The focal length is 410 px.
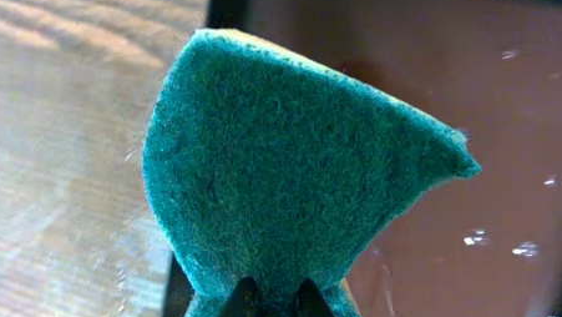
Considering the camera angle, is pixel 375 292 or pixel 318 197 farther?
pixel 375 292

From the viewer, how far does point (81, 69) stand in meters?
0.217

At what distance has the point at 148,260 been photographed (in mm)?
231

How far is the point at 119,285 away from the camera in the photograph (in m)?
0.238

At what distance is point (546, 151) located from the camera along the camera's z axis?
18.1 centimetres

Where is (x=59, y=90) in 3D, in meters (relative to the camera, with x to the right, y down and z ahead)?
(-0.123, -0.038, 0.221)

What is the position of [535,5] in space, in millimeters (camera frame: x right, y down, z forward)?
(108, -65, 171)

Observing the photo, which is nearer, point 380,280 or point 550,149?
point 550,149

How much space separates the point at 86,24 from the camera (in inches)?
8.32

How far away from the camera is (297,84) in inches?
3.37

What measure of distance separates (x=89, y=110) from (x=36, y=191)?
0.061 metres

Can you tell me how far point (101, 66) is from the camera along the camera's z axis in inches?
8.44

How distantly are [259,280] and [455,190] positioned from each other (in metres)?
0.134

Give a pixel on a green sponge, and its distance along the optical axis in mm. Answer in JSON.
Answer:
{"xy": [285, 181], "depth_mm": 89}

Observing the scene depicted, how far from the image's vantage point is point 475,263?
0.642 feet

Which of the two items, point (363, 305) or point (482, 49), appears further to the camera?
point (363, 305)

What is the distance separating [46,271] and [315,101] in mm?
232

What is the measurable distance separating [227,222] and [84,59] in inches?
6.66
